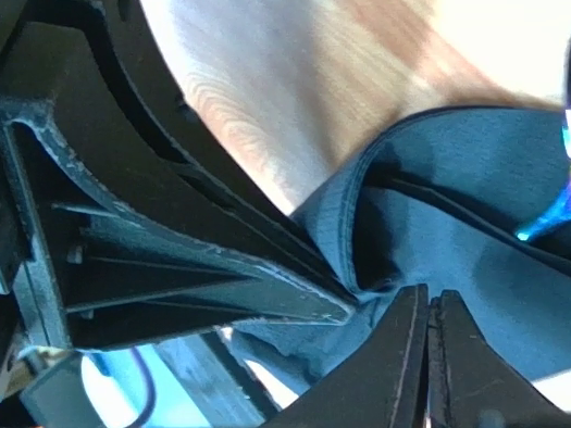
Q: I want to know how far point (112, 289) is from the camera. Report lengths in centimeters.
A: 18.8 centimeters.
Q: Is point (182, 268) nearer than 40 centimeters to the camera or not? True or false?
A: true
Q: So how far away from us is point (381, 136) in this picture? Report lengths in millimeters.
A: I'd say 158 millimeters.
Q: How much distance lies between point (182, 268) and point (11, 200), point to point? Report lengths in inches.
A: 2.1 inches or so.
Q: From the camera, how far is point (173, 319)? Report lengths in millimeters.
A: The camera is 211 millimeters from point (173, 319).
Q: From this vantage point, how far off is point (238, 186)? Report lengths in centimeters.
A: About 18.8 centimeters.
